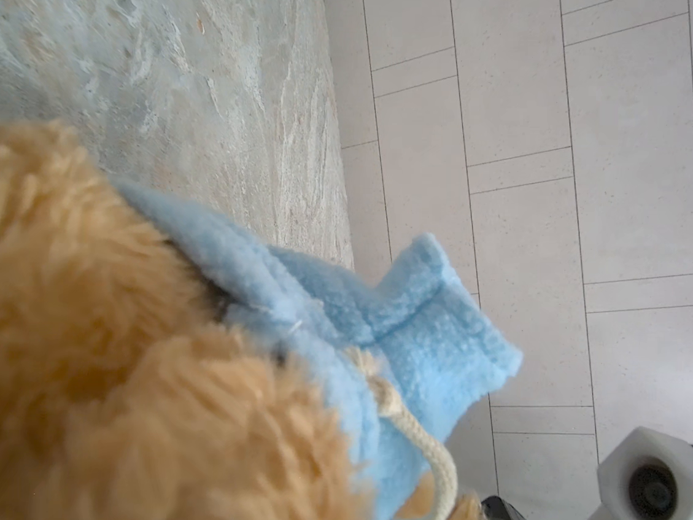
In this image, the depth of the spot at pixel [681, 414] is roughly 23.3 inches.
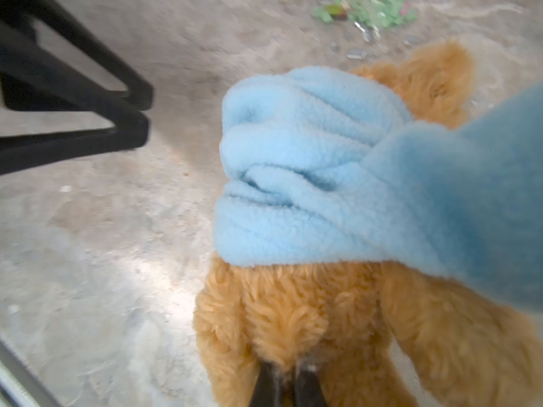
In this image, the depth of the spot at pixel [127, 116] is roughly 4.5 inches.
